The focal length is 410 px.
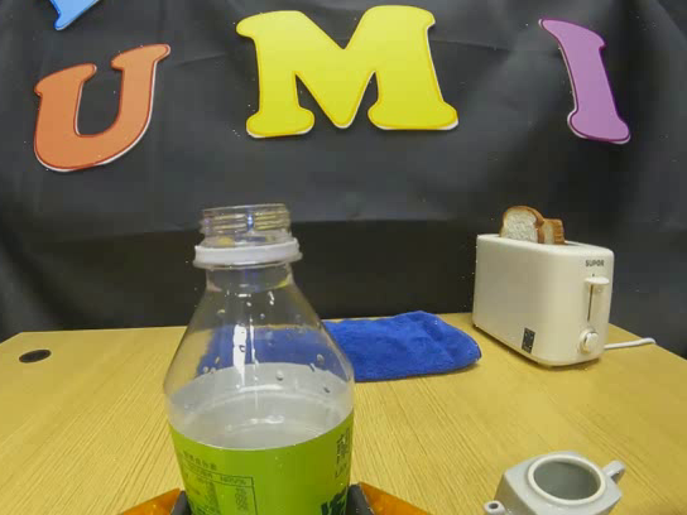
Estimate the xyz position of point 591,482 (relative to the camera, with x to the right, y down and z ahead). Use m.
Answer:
(0.131, 0.112, 0.141)

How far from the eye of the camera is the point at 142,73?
0.609 meters

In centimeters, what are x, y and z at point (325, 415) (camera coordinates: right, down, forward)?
(-0.4, 4.8, 10.1)

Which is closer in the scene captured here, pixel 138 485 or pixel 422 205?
pixel 138 485

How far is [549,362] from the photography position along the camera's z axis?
1.349 ft

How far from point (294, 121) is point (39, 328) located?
25.53 inches

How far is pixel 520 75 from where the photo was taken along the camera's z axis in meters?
0.594

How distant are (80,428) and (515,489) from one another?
34.7 cm

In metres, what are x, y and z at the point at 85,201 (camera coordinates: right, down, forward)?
(-0.437, -0.133, 0.597)

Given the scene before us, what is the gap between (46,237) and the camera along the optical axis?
0.591 metres

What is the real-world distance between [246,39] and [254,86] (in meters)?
0.122

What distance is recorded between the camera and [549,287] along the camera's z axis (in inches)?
16.02

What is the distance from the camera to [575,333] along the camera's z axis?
1.316 feet

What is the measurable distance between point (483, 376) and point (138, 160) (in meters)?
0.623

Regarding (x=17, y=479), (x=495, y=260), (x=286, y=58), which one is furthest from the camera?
(x=286, y=58)

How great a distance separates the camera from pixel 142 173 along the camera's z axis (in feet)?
1.965

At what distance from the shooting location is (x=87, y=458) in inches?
8.95

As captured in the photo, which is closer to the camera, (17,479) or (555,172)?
(17,479)

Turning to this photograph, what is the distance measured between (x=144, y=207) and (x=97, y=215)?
93mm

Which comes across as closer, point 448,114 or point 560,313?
point 560,313

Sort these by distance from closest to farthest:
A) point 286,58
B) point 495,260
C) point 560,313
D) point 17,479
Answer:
point 17,479 < point 560,313 < point 495,260 < point 286,58

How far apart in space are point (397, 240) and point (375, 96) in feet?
0.857

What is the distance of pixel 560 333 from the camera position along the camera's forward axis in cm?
40.4
